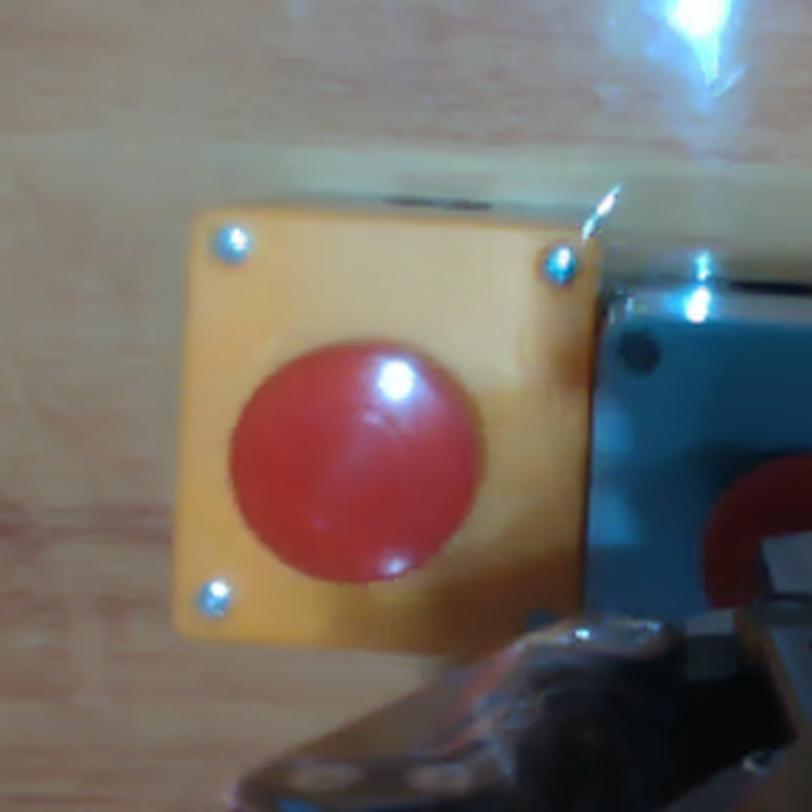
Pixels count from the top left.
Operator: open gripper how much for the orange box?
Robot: 0.071 meters
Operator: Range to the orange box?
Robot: 0.256 meters
